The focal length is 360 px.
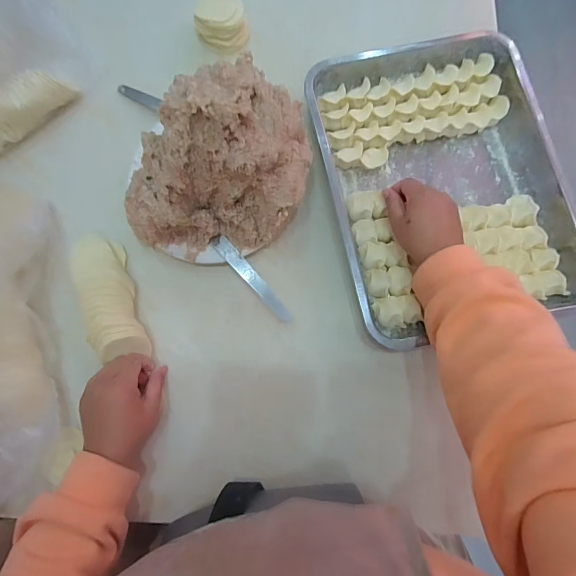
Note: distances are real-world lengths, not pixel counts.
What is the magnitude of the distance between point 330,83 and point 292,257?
10.21 inches

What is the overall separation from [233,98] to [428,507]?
0.508m

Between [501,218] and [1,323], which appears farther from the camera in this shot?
[501,218]

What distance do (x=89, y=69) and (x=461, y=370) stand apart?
0.619 m

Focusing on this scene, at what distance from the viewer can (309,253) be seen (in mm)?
498

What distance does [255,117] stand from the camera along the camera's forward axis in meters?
0.365

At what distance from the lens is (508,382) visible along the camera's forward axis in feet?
1.046

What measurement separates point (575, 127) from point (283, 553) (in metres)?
1.811

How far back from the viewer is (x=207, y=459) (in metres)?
0.441

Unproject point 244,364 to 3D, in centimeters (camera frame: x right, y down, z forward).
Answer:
(-5.9, 9.9, 47.0)

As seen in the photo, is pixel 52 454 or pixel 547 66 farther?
pixel 547 66

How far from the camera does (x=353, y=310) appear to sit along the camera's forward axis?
0.487 meters

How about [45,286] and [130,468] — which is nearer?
[130,468]

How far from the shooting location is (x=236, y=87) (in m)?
0.364

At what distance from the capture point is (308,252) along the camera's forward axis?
0.499 metres

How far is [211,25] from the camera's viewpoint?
0.505m

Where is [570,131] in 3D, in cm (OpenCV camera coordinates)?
(103.1, -58.2, 142.9)

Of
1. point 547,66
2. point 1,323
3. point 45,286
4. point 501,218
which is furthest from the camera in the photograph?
point 547,66

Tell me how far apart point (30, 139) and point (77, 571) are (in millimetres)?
535

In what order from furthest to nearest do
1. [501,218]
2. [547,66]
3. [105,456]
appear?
[547,66] > [501,218] > [105,456]

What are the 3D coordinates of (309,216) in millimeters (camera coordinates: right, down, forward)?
(27, -102, 507)

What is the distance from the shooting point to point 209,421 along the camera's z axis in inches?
17.80

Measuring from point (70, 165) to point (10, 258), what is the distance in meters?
0.159
